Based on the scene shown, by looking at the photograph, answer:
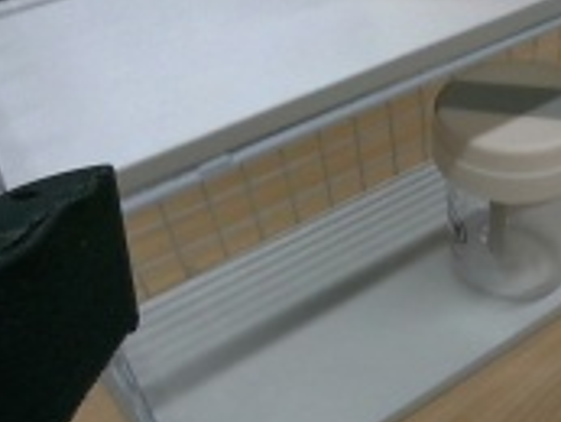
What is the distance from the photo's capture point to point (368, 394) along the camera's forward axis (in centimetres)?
35.6

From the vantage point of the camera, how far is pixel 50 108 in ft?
0.837

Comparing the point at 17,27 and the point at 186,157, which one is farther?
the point at 17,27

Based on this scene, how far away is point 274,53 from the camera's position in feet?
0.827

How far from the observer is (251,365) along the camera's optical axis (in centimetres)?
38.6

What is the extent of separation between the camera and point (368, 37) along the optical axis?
0.247 metres

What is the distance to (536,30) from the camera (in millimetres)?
253

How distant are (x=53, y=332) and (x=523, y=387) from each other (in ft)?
1.060

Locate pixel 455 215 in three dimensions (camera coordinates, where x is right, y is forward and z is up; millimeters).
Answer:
(90, 355, -3)

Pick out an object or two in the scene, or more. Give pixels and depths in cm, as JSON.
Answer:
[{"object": "rack", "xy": [179, 60], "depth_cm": 26.1}, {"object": "jar", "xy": [513, 196], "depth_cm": 30.9}]

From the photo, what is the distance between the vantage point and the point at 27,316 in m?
0.075

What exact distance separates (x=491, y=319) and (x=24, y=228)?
33.2 cm

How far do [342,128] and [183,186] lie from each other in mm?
326

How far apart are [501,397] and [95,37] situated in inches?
10.00

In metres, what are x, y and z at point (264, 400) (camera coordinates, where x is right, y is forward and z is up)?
(-0.007, 0.367, -0.096)

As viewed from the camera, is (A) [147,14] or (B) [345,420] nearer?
(A) [147,14]

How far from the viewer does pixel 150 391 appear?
38.8 centimetres

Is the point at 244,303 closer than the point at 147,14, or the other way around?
the point at 147,14
